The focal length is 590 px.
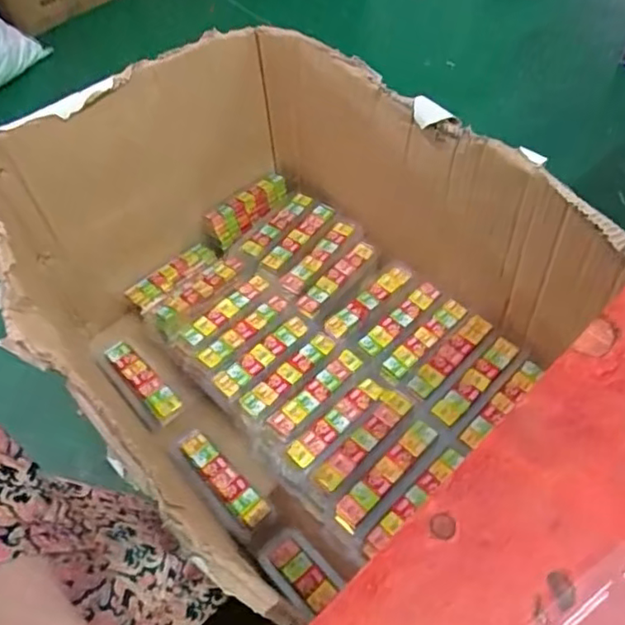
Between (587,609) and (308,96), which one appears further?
(308,96)

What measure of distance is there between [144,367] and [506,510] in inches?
20.52

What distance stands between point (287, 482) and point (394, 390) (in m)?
0.150

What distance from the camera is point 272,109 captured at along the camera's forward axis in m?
0.755

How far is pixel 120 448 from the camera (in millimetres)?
384

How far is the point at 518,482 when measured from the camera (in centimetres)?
28.8

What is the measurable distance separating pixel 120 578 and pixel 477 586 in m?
0.225

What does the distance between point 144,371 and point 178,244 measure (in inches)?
7.84

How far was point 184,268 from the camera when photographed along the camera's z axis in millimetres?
804

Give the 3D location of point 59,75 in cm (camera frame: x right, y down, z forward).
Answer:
(-79.4, -75.1, 187.6)

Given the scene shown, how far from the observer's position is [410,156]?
0.649m

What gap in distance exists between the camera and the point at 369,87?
630 mm

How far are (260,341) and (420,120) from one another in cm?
29.9

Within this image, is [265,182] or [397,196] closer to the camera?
[397,196]

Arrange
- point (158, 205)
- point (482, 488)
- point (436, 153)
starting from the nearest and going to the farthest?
1. point (482, 488)
2. point (436, 153)
3. point (158, 205)

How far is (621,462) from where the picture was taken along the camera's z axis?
0.288 meters

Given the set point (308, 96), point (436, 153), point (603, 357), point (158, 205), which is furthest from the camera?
point (158, 205)

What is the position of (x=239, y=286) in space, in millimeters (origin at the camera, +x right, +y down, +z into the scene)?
(-89, -34, 729)

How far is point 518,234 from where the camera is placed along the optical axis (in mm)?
570

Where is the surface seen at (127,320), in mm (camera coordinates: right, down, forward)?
(-245, 9, 803)

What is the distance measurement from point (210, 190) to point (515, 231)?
0.423 m

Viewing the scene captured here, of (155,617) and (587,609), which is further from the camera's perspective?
(155,617)

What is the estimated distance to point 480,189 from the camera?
1.898 feet
